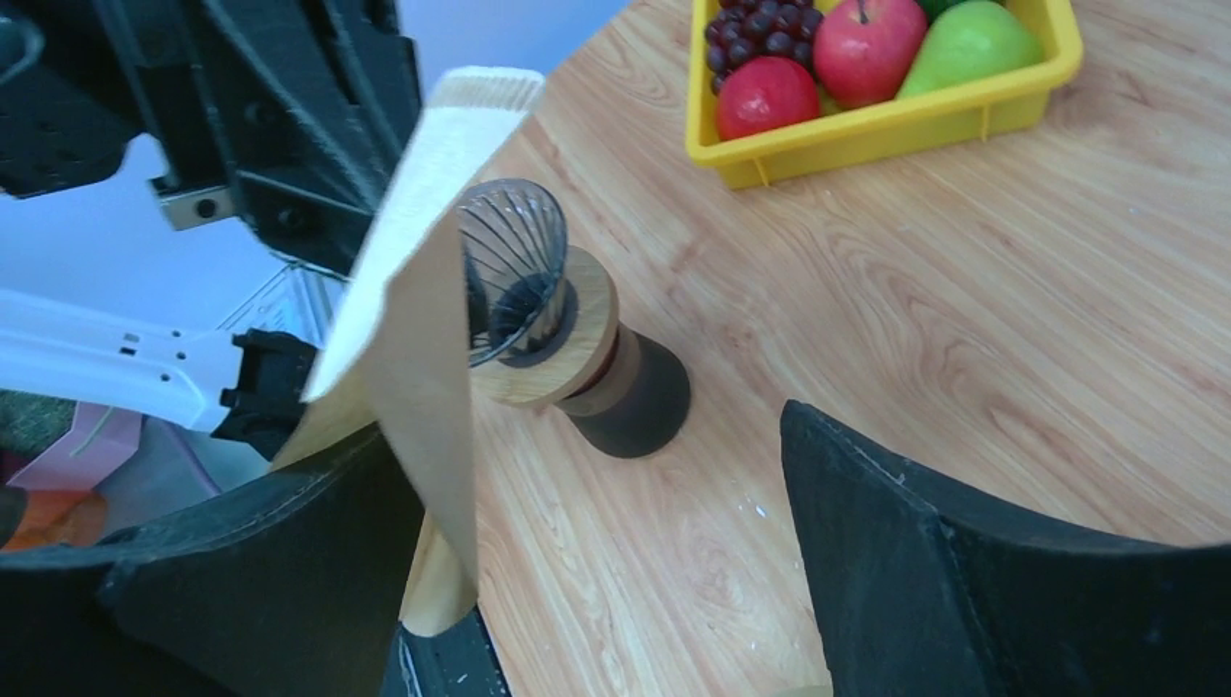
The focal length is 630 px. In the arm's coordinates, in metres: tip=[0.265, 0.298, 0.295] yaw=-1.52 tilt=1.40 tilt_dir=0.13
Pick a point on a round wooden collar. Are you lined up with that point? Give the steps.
Round wooden collar: at (518, 385)
Where the gripper would land, going straight down: (584, 420)
Error right in the image ≈ -0.112 m
Error up in the image ≈ 0.089 m
Image right, in the arm's axes = (cos(yaw), sin(yaw)) = (cos(-1.52), sin(-1.52)) = (0.051, -0.999)
Image up, in the arm's axes = (-sin(yaw), cos(yaw)) = (0.999, 0.051)
Move = error right × image right + error up × image up = -0.112 × (0.051, -0.999) + 0.089 × (0.999, 0.051) = (0.083, 0.116) m
New position = tip + move = (0.265, 0.298) + (0.083, 0.116) = (0.348, 0.414) m
Length of the move = √(0.083² + 0.116²) = 0.143 m
Lined up (within 0.02 m)? 0.143 ≥ 0.02, so no
